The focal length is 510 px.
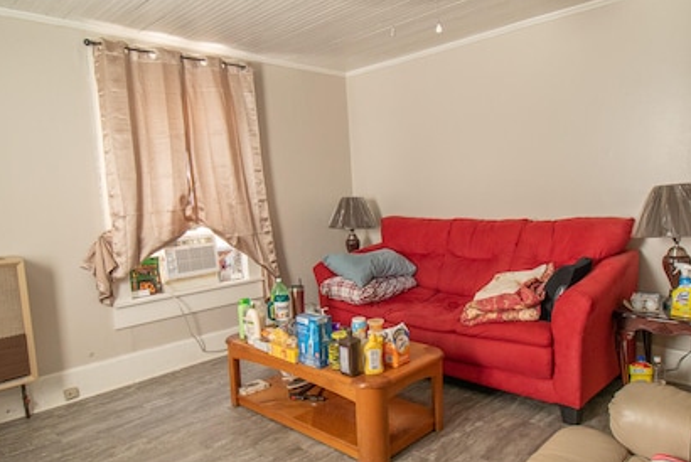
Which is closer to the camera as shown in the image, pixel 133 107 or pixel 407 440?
pixel 407 440

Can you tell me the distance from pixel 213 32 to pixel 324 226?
1847 millimetres

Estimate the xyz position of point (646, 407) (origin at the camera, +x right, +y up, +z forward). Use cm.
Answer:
(92, -54, 149)

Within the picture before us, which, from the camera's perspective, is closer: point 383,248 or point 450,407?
point 450,407

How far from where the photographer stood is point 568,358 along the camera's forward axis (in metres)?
2.42

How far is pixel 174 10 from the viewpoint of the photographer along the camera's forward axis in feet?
10.4

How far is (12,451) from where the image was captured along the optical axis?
265 cm

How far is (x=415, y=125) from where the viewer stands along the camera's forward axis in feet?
14.2

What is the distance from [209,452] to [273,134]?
8.63ft

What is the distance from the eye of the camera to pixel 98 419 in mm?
2971

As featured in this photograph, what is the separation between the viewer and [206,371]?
11.9 feet

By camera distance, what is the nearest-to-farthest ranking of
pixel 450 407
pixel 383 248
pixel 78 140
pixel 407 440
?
1. pixel 407 440
2. pixel 450 407
3. pixel 78 140
4. pixel 383 248

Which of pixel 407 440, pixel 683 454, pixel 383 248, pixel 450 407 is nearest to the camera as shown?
pixel 683 454

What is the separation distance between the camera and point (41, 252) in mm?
3178

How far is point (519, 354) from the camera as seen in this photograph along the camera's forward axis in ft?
8.48

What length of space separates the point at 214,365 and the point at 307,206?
1.56m

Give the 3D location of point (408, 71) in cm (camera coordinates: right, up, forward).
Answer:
(54, 133, 432)

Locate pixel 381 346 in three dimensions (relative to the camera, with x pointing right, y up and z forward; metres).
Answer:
(0.17, -0.54, 2.34)

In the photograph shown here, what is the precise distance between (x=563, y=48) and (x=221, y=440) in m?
3.19

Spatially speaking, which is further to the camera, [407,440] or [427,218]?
[427,218]

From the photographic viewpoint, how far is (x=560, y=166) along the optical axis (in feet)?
11.4

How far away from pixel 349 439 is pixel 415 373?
446 mm

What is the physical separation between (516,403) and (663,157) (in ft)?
5.60
